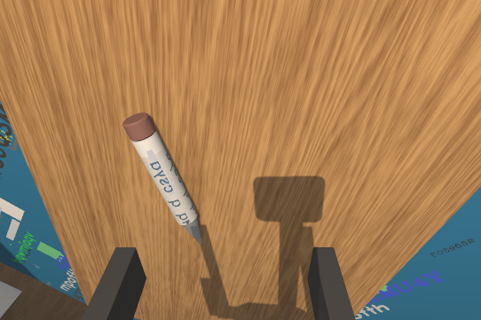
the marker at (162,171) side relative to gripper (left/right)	left
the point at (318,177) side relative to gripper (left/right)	right
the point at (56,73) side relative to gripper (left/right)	left
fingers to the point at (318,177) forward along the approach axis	8.0 centimetres
